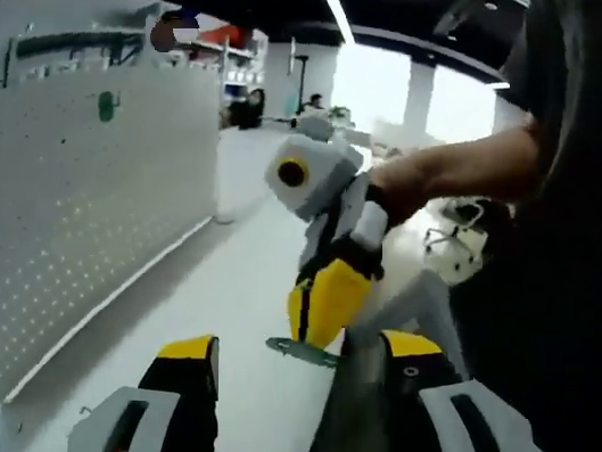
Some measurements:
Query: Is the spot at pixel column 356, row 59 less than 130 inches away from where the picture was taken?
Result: No.
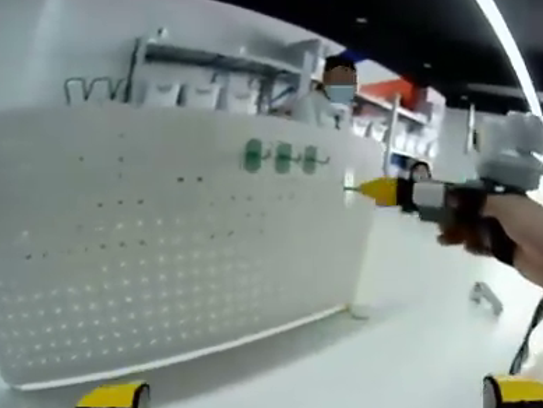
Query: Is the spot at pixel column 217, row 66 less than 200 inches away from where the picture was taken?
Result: Yes.
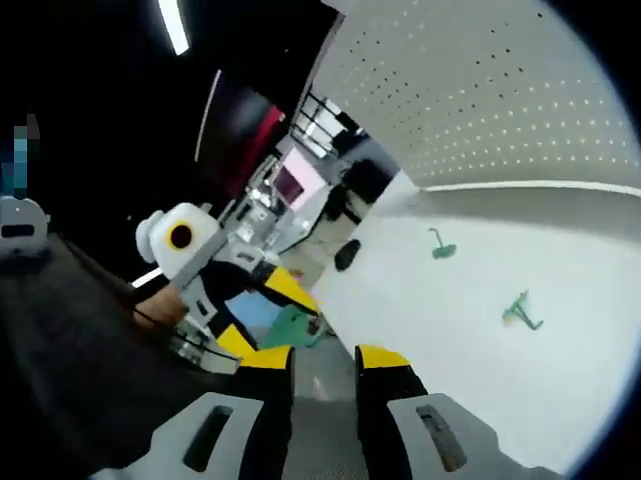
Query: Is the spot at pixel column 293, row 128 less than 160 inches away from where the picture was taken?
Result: No.
